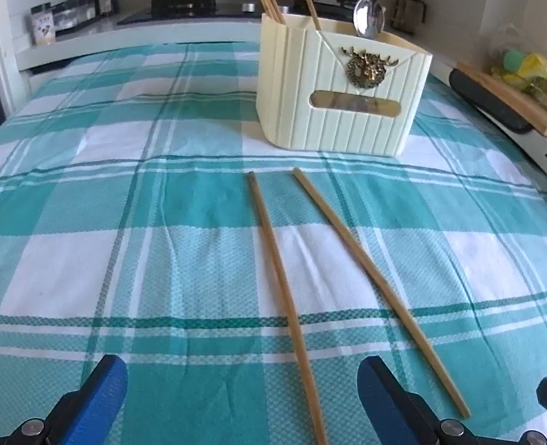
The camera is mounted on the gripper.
Estimate the distance that separates the metal spoon located at <368, 16> and the cream utensil holder located at <342, 88>. (in cm) 13.9 centimeters.
how much farther is the cream utensil holder located at <342, 88> compared to the point at <493, 390>
(in cm) 12.9 centimeters.
Between the point at <437, 276> and the point at <385, 393>, what's the distance in cm? 16.6 centimeters.
Which is closer to where the photo was taken from, the metal spoon located at <368, 16> or the point at <437, 276>? The point at <437, 276>.
What's the range from the camera to the point at <75, 340> in cm? 15.4 centimeters.
